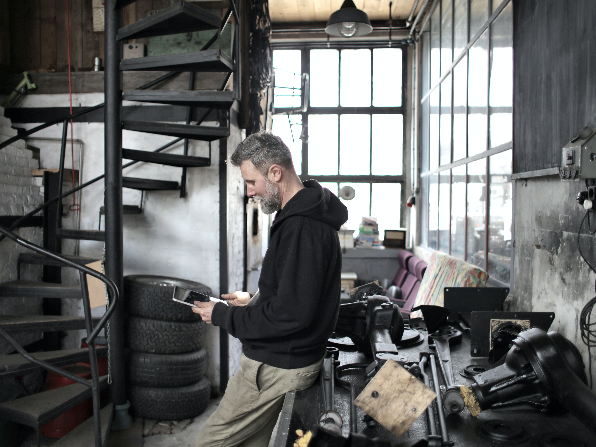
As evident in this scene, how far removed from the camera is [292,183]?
1.77m

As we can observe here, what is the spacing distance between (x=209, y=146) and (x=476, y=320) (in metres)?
2.66

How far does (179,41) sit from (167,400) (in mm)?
3124

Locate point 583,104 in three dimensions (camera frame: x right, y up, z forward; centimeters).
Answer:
(143, 60, 219)

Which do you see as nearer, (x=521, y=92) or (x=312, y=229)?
(x=312, y=229)

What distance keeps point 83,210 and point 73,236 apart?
79 centimetres

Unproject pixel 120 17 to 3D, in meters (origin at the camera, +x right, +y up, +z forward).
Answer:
(-1.25, 1.45, 3.04)

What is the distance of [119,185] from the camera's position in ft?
10.1

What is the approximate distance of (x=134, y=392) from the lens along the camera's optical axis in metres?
3.34

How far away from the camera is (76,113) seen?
10.4 ft

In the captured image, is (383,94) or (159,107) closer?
(159,107)

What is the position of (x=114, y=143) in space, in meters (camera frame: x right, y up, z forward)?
(-1.29, 0.57, 3.05)

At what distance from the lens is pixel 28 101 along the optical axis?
397 centimetres

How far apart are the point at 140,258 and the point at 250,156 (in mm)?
2588

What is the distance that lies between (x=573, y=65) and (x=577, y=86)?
133mm

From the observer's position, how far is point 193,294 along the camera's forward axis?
1.83 meters

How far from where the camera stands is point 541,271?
2.66 metres

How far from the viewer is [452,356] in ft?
6.68

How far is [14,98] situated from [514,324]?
14.4 ft

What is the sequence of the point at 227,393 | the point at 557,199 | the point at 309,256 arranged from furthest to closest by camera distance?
the point at 557,199 > the point at 227,393 > the point at 309,256

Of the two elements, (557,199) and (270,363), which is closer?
(270,363)

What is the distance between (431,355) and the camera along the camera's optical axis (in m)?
1.84

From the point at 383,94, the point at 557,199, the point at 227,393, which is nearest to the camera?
the point at 227,393
